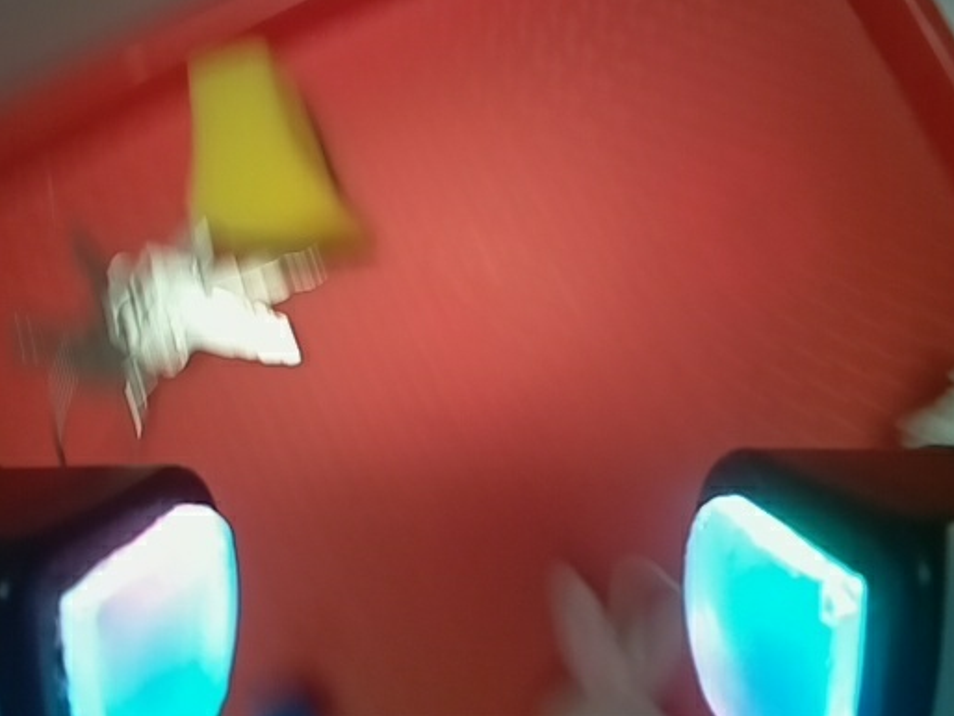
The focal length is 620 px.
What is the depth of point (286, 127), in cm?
17.3
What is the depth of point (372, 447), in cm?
18.7
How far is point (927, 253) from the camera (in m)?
0.191
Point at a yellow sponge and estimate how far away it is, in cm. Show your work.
Pixel: (264, 193)
Endpoints: (191, 188), (312, 132)
Size in the image = √((312 − 191)² + (188 − 132)²) = 133 px
Physical size ≈ 3.8 cm
Depth = focal length × physical size ÷ size in the image = 620 × 3.8 ÷ 133 = 17.7 cm
